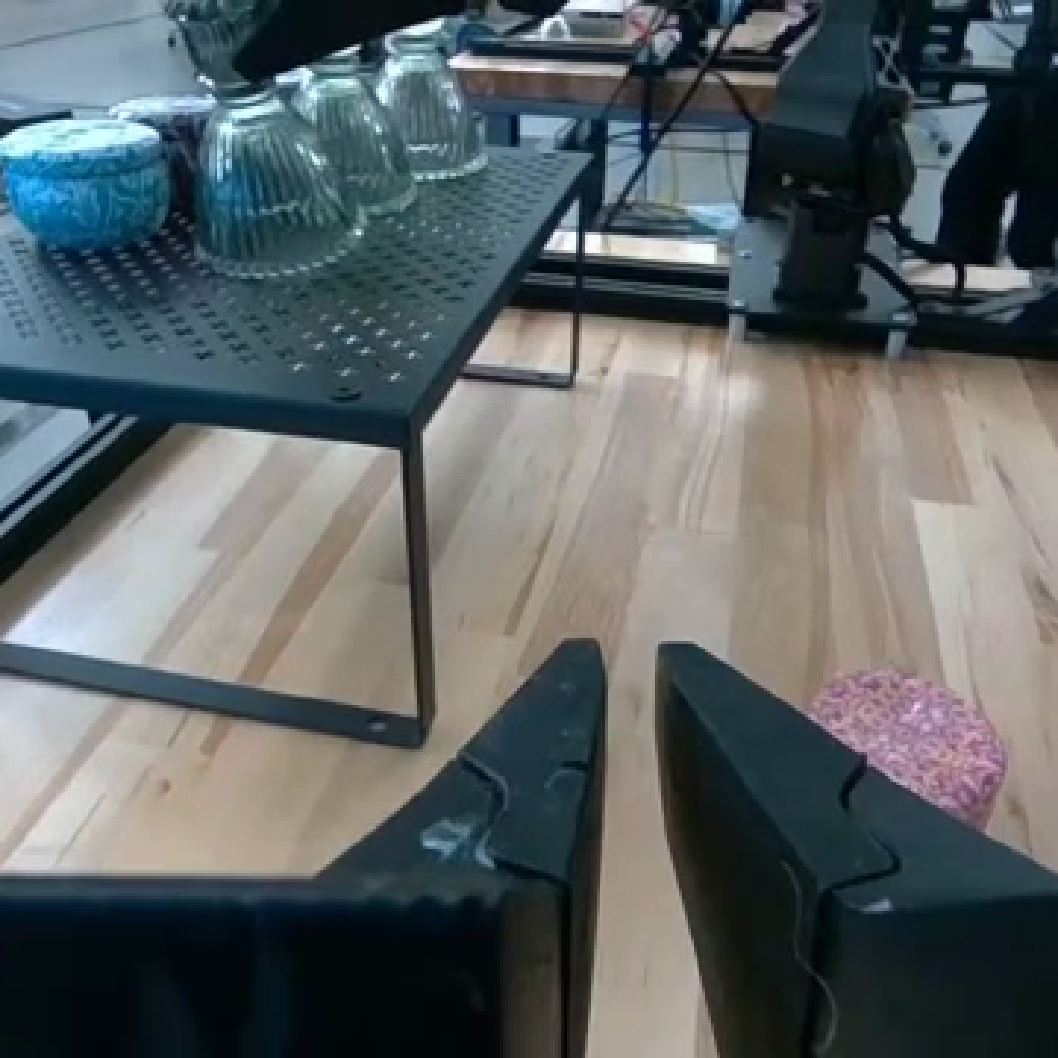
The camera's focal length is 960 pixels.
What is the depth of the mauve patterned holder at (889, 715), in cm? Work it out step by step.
True size ≈ 5.8 cm
Edges: (834, 683), (1000, 782)
Size in pixels = √((1000 − 834)² + (782 − 683)²) = 193 px
Depth = focal length × true size ÷ size in pixels = 960 × 5.8 ÷ 193 = 28.8 cm
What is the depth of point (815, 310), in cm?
64.3
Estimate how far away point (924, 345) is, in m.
0.65
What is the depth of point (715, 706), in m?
0.09
